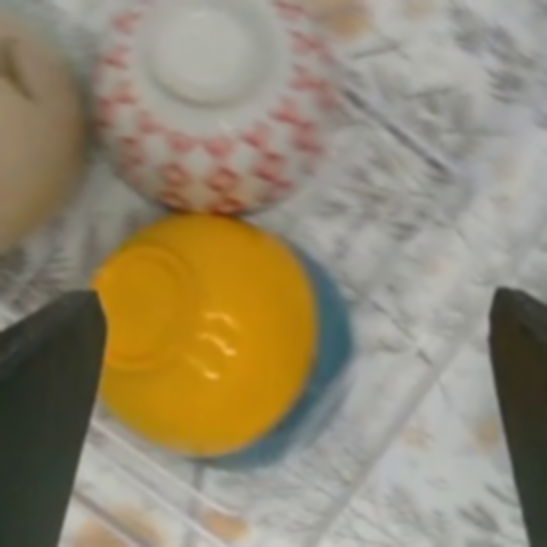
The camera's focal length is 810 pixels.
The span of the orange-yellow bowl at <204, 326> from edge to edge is 11.1 centimeters.
